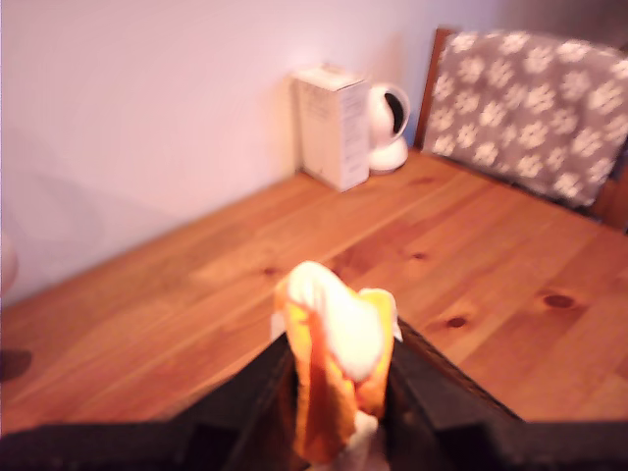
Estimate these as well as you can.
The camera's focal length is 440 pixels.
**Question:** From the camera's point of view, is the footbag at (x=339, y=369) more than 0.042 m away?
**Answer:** Yep

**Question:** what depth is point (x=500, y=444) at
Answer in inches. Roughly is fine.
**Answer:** That's 2 in.

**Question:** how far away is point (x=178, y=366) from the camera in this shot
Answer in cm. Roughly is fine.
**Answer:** Point (x=178, y=366) sits about 41 cm away.

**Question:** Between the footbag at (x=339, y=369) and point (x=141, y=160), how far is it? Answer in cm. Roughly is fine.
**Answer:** Looks like 47 cm.

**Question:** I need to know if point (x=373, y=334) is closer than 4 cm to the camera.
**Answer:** Nope

